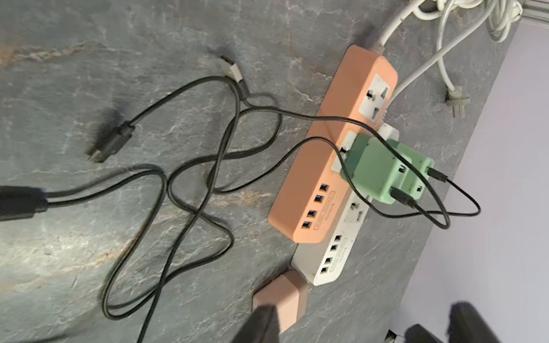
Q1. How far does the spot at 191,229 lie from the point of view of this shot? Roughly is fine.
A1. 26 cm

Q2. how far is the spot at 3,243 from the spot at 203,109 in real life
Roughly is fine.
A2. 10 cm

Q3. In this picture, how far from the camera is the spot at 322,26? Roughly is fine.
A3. 26 cm

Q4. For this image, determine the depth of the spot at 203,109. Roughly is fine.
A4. 23 cm

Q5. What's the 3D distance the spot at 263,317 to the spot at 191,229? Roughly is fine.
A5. 18 cm

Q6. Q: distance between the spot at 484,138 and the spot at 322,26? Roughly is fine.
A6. 58 cm

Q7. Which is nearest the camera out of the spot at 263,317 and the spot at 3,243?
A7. The spot at 263,317

